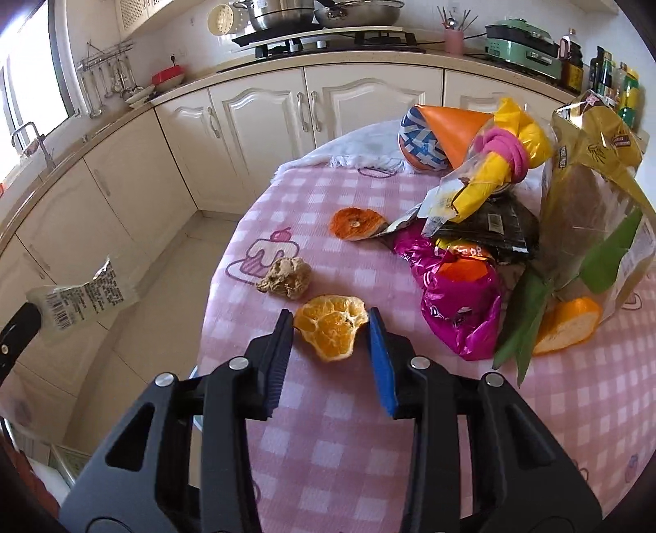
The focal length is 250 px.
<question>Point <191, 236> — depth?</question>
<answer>Close to 131.5 cm.</answer>
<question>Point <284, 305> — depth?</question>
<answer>Close to 13.9 cm.</answer>
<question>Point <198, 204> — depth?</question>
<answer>Close to 131.5 cm.</answer>
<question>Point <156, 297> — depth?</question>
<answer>Close to 104.0 cm.</answer>
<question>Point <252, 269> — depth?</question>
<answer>Close to 15.9 cm.</answer>
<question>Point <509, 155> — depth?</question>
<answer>Close to 9.4 cm.</answer>
